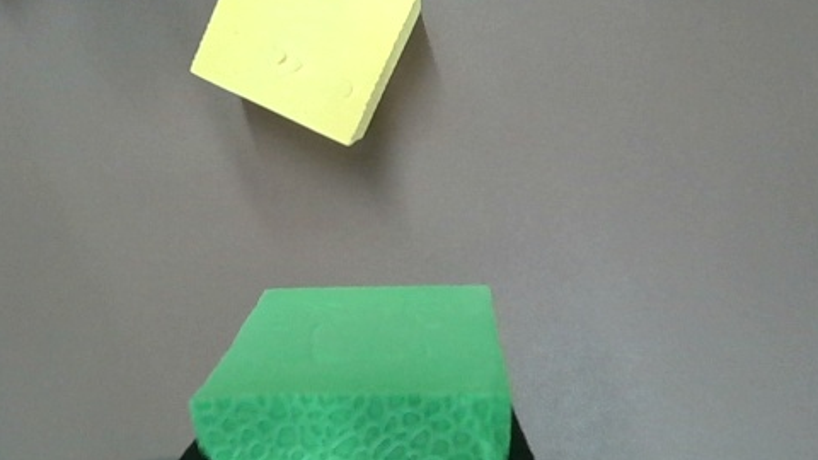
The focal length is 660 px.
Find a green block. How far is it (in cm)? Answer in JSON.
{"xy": [353, 414], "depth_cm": 11.7}
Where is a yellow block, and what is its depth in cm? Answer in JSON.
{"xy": [311, 24], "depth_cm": 22.8}
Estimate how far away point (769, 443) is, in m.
0.310
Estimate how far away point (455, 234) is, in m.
0.299
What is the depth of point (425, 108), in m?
0.291
